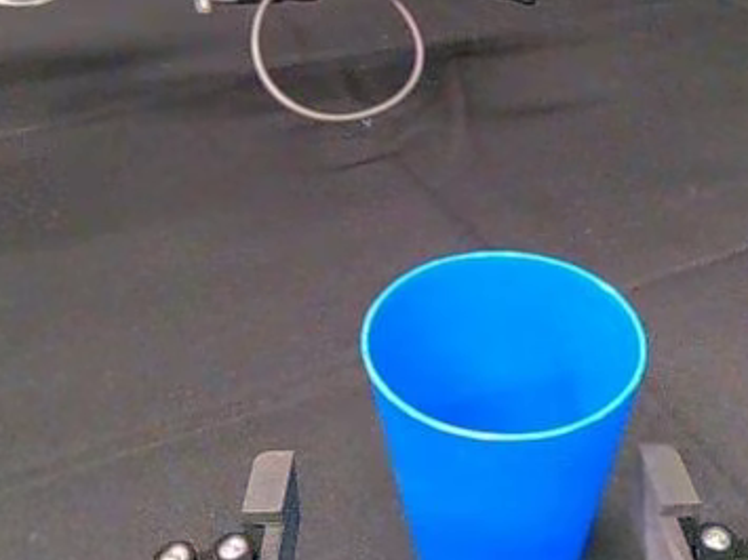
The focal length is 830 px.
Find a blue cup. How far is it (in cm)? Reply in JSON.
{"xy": [504, 356], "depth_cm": 22.6}
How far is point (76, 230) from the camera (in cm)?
38.4
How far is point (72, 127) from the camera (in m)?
0.47
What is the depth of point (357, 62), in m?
0.53
